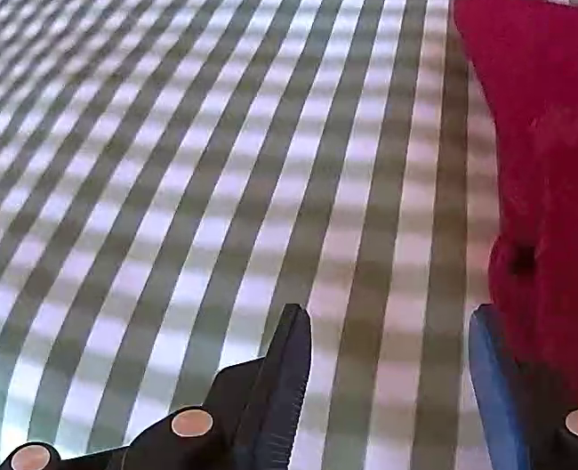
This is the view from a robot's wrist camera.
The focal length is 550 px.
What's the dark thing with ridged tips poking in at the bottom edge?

gripper fingers

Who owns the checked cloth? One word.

Unknown

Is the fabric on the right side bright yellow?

No, the fabric on the right is deep red.

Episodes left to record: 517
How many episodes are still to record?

517 episodes

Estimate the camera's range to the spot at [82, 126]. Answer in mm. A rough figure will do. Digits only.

298

